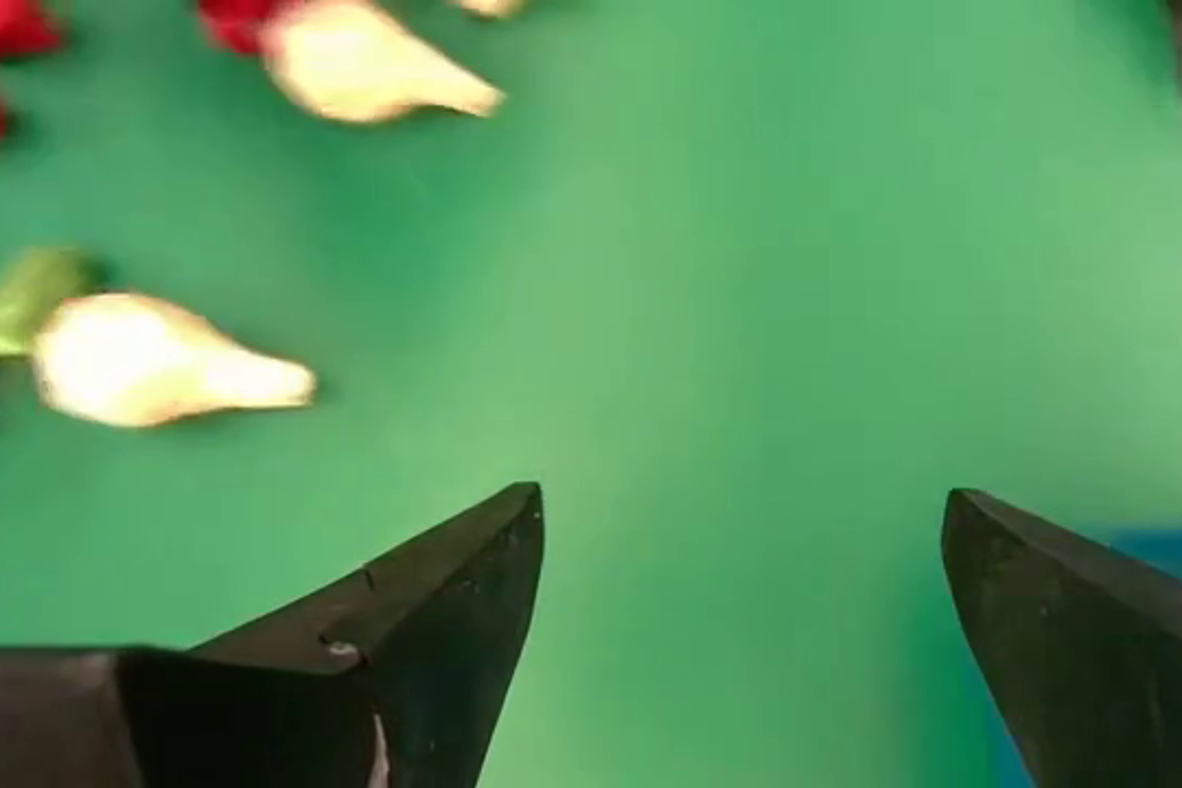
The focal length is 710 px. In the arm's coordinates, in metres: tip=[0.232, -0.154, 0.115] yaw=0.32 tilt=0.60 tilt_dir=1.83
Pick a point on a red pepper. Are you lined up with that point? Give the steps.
Red pepper: at (1, 40)
Spot straight below the gripper: (679, 556)
Error right in the image ≈ -0.248 m
Error up in the image ≈ 0.183 m
Image right, in the arm's axes = (cos(yaw), sin(yaw)) = (cos(0.32), sin(0.32)) = (0.949, 0.315)
Image up, in the arm's axes = (-sin(yaw), cos(yaw)) = (-0.315, 0.949)
Move = error right × image right + error up × image up = -0.248 × (0.949, 0.315) + 0.183 × (-0.315, 0.949) = (-0.293, 0.096) m
Target = tip + move = (0.232, -0.154) + (-0.293, 0.096) = (-0.061, -0.058) m
Distance to move = √((-0.293)² + 0.096²) = 0.308 m
Lined up (within 0.02 m)? 0.308 ≥ 0.02, so no
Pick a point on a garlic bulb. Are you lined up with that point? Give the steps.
Garlic bulb: at (136, 364)
Spot straight below the gripper: (679, 556)
Error right in the image ≈ -0.162 m
Error up in the image ≈ 0.054 m
Image right, in the arm's axes = (cos(yaw), sin(yaw)) = (cos(0.32), sin(0.32)) = (0.949, 0.315)
Image up, in the arm's axes = (-sin(yaw), cos(yaw)) = (-0.315, 0.949)
Move = error right × image right + error up × image up = -0.162 × (0.949, 0.315) + 0.054 × (-0.315, 0.949) = (-0.171, 0.000) m
Target = tip + move = (0.232, -0.154) + (-0.171, 0.000) = (0.061, -0.154) m
Distance to move = √((-0.171)² + 0.000²) = 0.171 m
Lined up (within 0.02 m)? 0.171 ≥ 0.02, so no
